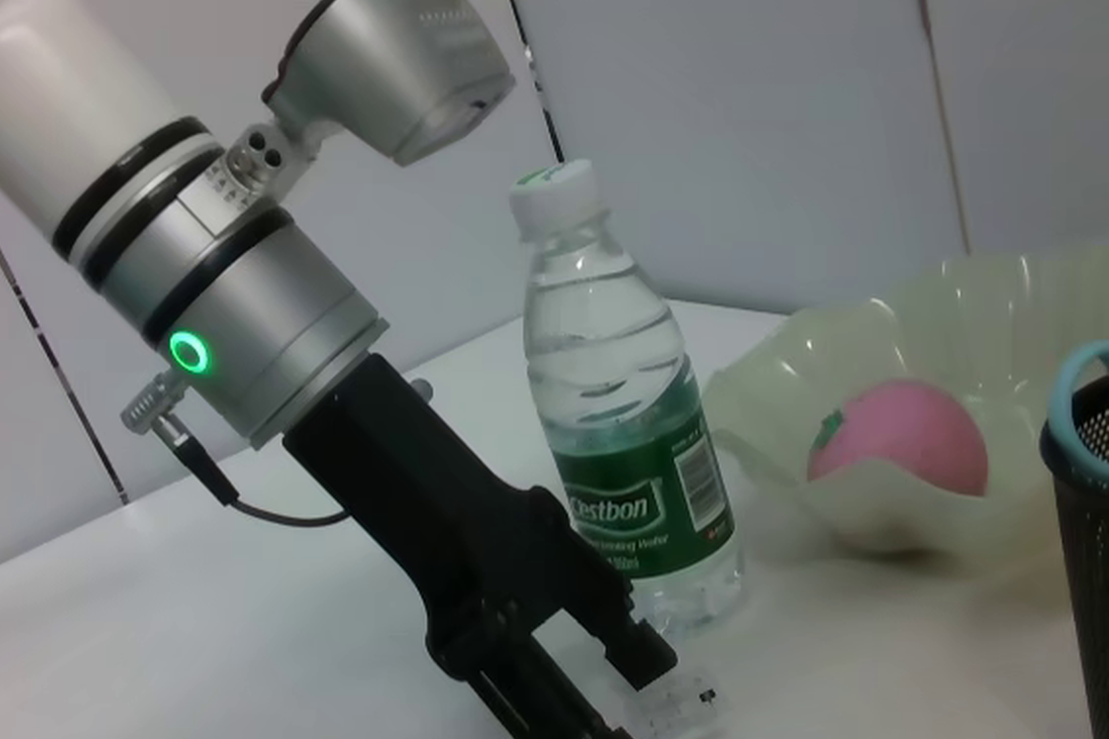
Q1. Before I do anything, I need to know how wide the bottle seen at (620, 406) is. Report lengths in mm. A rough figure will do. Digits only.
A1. 59

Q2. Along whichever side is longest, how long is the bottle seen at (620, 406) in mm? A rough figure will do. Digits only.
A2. 179

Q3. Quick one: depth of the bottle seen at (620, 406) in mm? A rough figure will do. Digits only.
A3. 419

